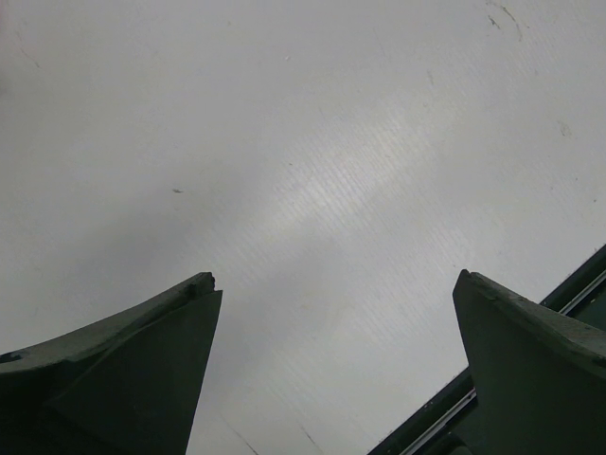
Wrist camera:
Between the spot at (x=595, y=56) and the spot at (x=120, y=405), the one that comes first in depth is the spot at (x=120, y=405).
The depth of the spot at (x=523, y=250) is 35 centimeters.
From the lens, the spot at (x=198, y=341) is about 13 centimeters away.
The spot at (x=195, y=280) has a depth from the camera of 13 centimeters.
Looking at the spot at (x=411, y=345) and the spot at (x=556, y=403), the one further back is the spot at (x=411, y=345).
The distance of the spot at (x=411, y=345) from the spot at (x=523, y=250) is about 13 centimeters.
